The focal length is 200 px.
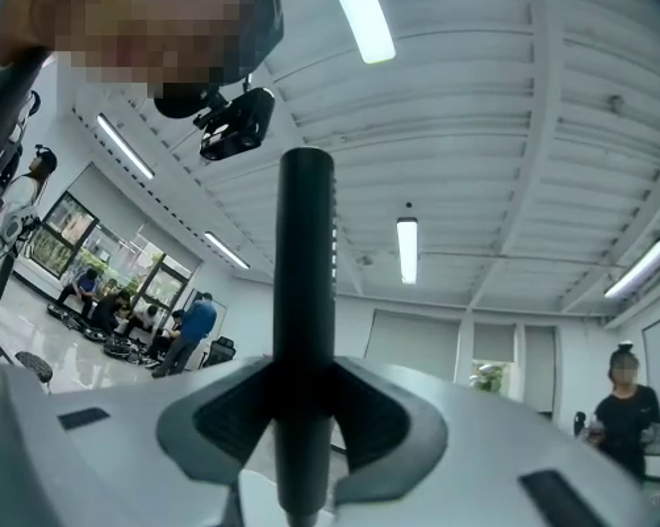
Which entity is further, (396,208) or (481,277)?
(481,277)

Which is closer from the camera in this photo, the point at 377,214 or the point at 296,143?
the point at 296,143

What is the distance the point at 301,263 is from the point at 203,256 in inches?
207.06

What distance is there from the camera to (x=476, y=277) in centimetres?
256.3

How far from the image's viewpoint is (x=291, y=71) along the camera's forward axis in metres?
1.073

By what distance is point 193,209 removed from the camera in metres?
3.108

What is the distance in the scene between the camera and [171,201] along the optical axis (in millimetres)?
3064

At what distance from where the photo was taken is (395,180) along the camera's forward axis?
1721mm

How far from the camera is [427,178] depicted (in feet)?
5.226

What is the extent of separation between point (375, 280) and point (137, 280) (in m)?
4.912

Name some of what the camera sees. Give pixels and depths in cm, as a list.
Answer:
- handle (305, 313): 10.5 cm

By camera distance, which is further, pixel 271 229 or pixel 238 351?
pixel 238 351

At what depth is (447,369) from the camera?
109.63 inches

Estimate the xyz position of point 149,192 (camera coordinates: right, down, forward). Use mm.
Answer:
(-3664, -1451, 2961)

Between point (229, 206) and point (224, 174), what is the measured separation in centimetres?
69.2

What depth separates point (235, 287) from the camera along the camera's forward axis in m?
4.991

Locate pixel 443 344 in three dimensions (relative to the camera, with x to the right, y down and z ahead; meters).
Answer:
(1.903, 1.348, 3.008)

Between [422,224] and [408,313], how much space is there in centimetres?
192.3
